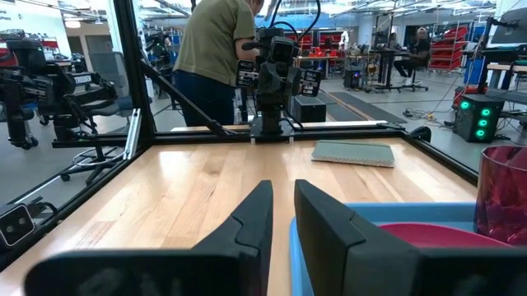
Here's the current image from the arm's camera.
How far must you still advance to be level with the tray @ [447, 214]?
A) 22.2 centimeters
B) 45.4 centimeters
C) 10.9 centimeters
A

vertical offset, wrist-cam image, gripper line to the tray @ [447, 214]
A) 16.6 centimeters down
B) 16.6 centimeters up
A

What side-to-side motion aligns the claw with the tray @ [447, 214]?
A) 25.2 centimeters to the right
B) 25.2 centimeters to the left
A

